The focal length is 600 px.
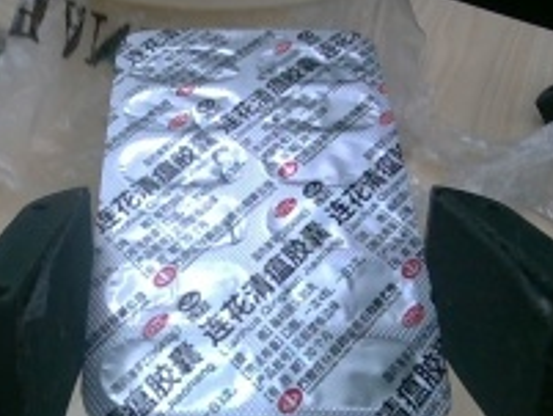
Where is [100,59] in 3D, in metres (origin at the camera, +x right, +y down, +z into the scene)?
(-0.056, -0.047, 0.182)

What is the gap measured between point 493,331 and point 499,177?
8.81 inches

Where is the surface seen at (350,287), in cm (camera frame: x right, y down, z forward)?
(1.2, 1.3, 9.9)

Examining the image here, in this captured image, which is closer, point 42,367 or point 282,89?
point 42,367

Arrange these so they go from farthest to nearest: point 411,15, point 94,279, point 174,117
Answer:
point 411,15, point 174,117, point 94,279

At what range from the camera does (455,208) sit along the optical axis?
9.6cm

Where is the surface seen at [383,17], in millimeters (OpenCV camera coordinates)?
(39, -71, 229)

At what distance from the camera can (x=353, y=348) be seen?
0.312ft

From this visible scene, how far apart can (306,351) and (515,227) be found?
3.5 centimetres

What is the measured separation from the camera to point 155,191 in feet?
0.356

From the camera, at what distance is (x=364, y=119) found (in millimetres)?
127

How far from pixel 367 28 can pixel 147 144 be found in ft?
0.403

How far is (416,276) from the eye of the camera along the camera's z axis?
102 mm

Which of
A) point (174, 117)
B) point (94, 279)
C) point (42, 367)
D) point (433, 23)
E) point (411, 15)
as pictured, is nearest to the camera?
point (42, 367)

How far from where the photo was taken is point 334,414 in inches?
3.58

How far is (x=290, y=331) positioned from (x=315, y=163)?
1.39 inches

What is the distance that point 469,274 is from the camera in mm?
90

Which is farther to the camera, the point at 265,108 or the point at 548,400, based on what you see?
the point at 265,108

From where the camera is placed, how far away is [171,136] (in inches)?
4.69

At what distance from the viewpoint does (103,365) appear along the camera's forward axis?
0.090m

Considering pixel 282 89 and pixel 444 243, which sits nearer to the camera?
pixel 444 243

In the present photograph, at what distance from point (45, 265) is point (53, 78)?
0.421ft

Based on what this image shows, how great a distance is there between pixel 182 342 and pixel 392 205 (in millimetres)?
45
